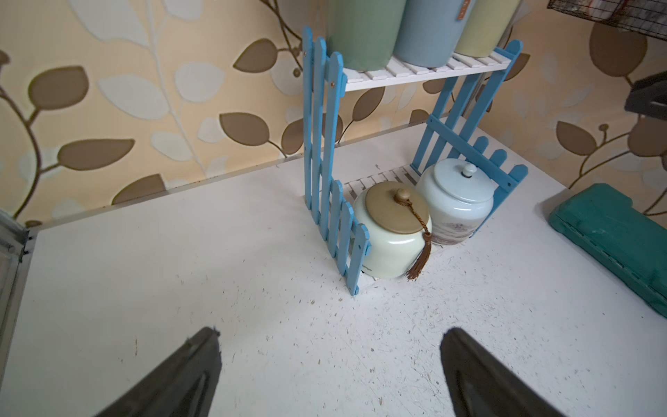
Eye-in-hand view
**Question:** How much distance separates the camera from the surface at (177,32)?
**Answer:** about 354 mm

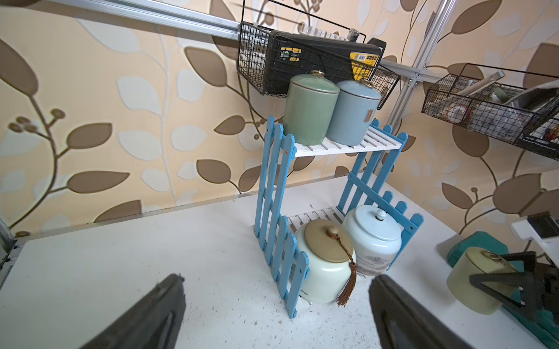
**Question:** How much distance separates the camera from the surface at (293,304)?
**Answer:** about 344 mm

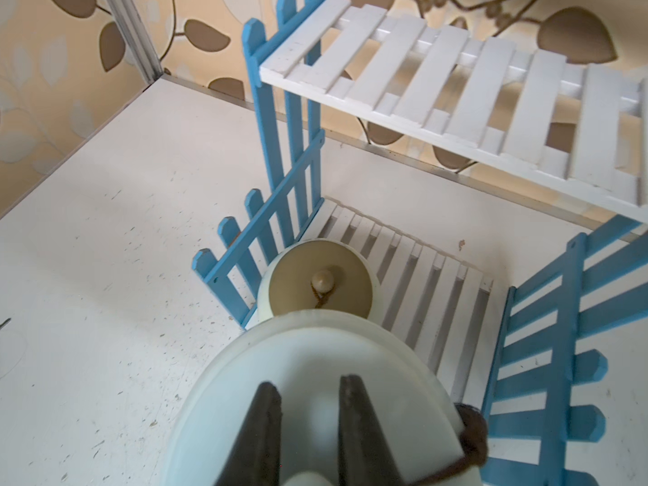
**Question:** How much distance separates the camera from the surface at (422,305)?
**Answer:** about 411 mm

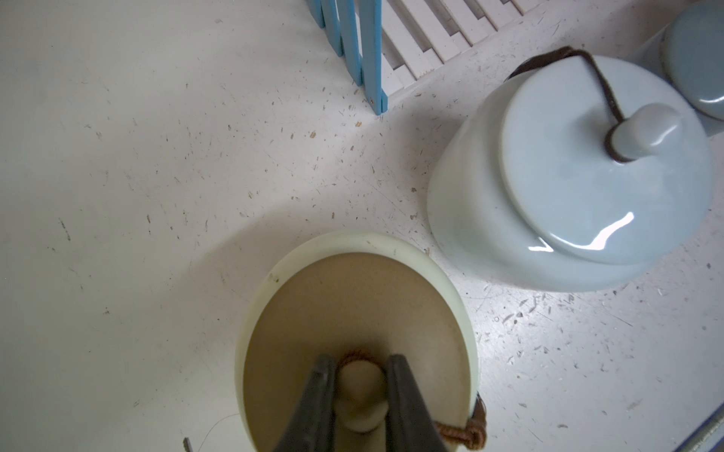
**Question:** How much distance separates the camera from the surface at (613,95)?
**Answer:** about 115 mm

